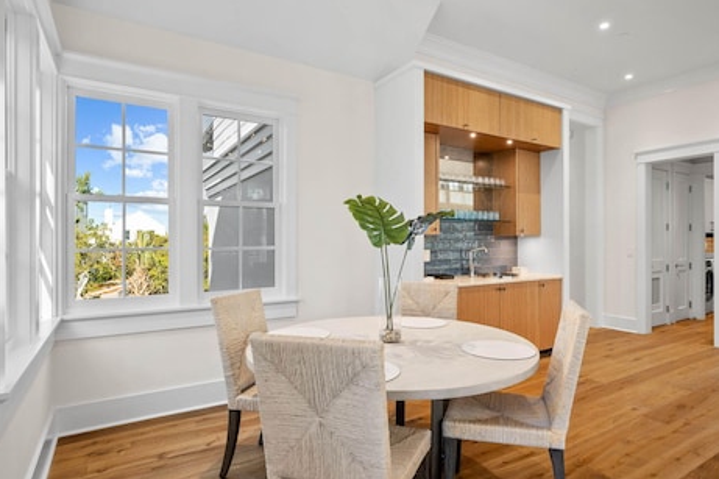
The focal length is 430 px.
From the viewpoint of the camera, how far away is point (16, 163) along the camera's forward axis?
7.54ft

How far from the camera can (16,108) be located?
2.31 m

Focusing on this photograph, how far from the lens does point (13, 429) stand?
185cm

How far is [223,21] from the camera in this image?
3.21m

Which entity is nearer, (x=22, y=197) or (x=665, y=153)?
(x=22, y=197)

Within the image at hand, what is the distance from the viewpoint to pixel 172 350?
319 centimetres

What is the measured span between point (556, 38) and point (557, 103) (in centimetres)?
72

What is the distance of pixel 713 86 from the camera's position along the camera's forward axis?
467 centimetres

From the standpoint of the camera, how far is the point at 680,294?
6084 millimetres

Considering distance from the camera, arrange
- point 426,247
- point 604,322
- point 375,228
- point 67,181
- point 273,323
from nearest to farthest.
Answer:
point 375,228, point 67,181, point 273,323, point 426,247, point 604,322

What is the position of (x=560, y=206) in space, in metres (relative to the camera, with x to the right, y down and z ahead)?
(2.25, -0.36, 4.68)

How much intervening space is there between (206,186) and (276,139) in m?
0.68

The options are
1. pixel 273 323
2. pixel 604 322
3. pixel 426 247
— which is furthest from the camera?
pixel 604 322

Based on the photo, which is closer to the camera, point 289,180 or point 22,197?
point 22,197

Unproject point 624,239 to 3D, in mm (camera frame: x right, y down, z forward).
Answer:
(3497, 1, 5472)

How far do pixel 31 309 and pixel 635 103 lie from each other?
6.44 metres

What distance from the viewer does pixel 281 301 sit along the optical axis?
3.53 metres

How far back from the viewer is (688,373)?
147 inches

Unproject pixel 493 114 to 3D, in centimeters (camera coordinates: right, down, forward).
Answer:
(135, -124, 423)

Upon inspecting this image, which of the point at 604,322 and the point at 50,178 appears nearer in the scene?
the point at 50,178

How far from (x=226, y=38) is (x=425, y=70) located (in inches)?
64.5

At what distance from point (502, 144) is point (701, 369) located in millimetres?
2872

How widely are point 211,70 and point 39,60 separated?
105cm
